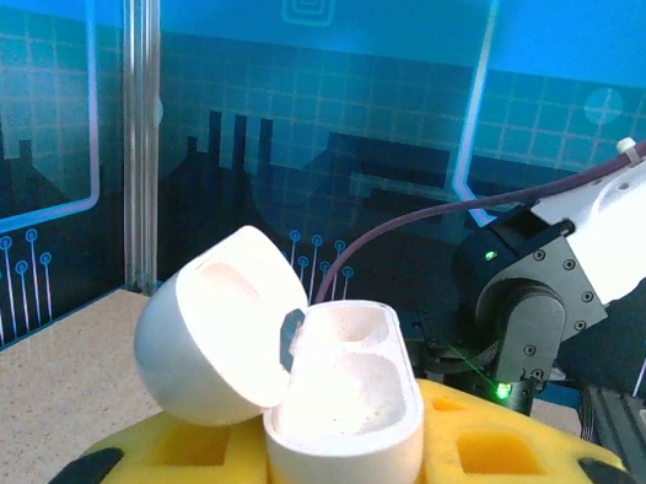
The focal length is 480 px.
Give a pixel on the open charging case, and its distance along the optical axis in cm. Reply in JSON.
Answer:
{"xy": [343, 390], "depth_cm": 6.7}

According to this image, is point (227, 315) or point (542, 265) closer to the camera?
point (227, 315)

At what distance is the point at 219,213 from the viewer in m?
0.778

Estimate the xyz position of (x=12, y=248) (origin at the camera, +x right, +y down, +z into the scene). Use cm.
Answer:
(-39.5, 0.8, 62.1)

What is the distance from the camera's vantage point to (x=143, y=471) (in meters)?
0.061

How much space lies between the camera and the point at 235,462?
62 mm

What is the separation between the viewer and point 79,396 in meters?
0.542

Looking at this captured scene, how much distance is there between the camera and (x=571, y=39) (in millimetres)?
553

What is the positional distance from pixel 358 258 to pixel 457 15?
35.8cm

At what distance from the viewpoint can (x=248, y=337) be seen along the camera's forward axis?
69mm

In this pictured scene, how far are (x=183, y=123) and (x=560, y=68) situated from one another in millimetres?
544

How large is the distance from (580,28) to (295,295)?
24.01 inches

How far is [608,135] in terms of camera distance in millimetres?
568

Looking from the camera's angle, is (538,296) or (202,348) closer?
(202,348)

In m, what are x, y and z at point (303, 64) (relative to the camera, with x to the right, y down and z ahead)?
(-0.026, -0.249, 0.666)

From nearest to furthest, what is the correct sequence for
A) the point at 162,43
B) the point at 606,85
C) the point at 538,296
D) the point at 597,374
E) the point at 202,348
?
the point at 202,348
the point at 538,296
the point at 606,85
the point at 597,374
the point at 162,43

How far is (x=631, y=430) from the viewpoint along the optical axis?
570 mm
